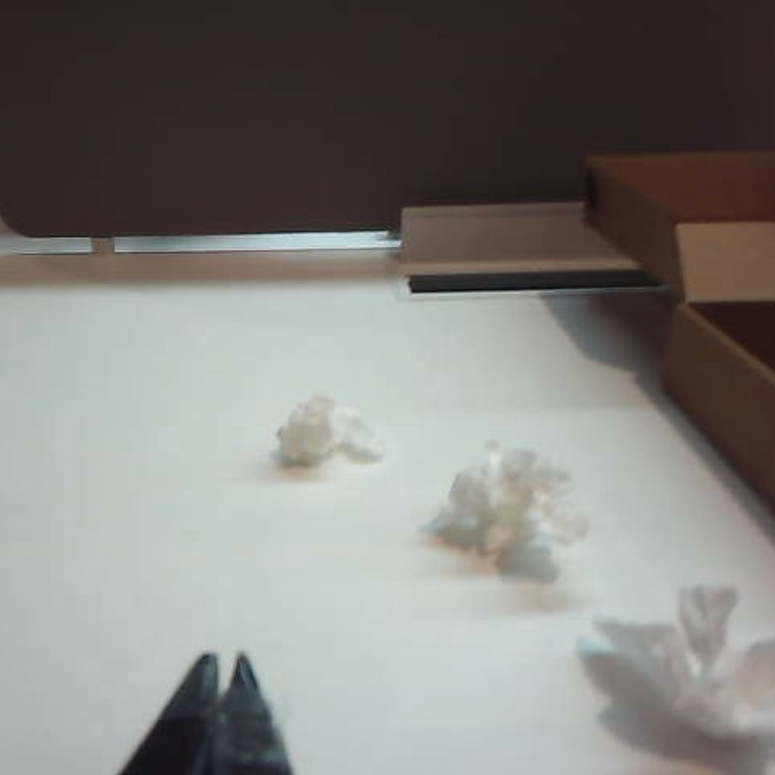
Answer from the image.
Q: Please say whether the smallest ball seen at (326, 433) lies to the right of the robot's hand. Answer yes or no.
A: Yes
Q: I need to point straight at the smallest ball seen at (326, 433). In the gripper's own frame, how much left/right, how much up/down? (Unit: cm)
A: Shift 2.4 cm to the right and 14.4 cm down.
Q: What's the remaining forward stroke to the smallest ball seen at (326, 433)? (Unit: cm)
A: Close to 28.7 cm.
